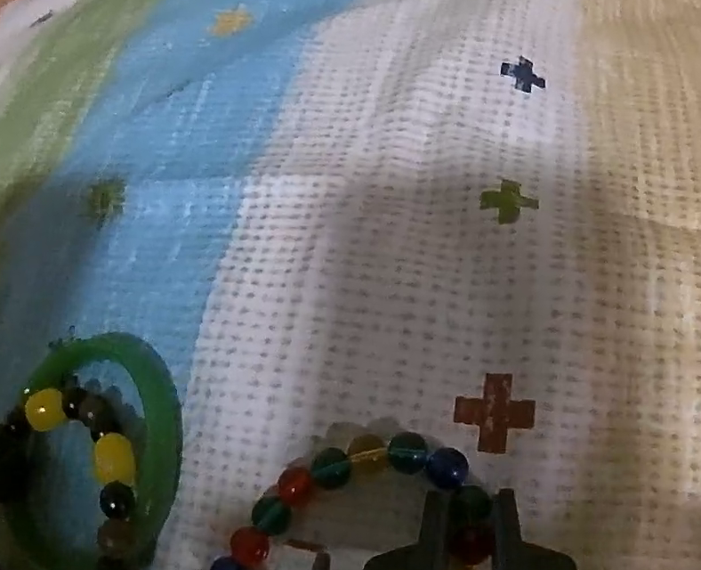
The actual distance between pixel column 612, row 435 and pixel column 641, row 307 is close to 4 centimetres.
Pixel column 18, row 393 and pixel column 612, row 435 differ in depth, and the closer of them is pixel column 612, row 435.
The camera is separated from pixel column 641, row 307 by 13 centimetres.
Along the camera's viewing axis, pixel column 197, row 0 is 26 centimetres out.
